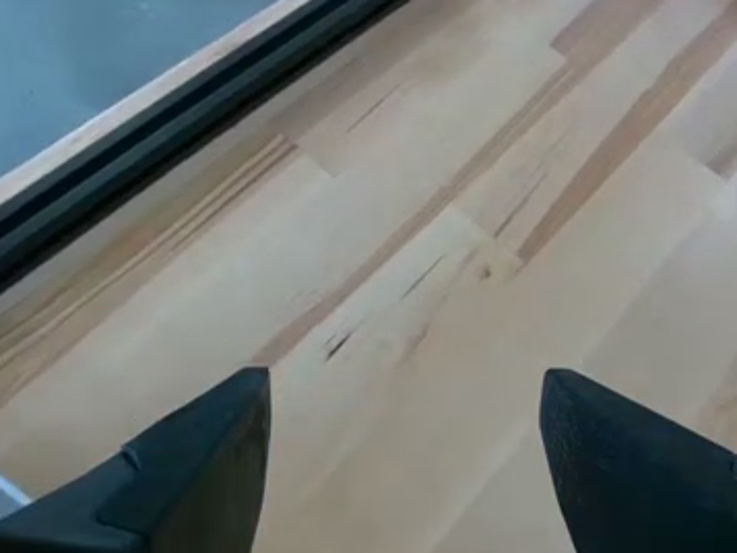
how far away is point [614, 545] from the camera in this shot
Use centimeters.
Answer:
approximately 8.5 cm
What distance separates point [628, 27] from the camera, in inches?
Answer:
approximately 14.7 in
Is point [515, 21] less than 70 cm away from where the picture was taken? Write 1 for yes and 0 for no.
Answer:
1
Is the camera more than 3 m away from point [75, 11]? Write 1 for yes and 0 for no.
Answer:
0
